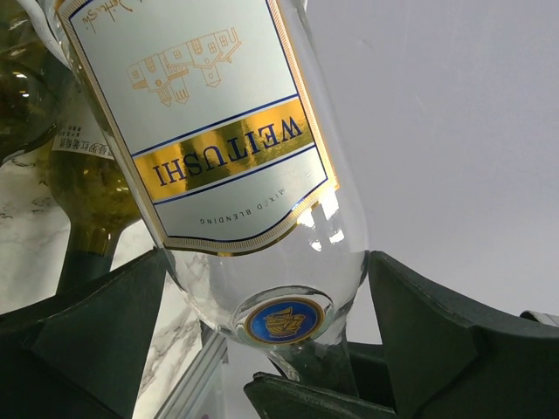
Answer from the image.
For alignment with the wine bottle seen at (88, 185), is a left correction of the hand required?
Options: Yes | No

Yes

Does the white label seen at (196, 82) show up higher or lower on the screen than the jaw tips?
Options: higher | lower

higher

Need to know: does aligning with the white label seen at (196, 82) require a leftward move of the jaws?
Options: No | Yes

Yes

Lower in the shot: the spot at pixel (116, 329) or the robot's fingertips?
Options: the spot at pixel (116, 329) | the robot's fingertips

the spot at pixel (116, 329)

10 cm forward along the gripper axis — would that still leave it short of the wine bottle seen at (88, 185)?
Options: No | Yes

No

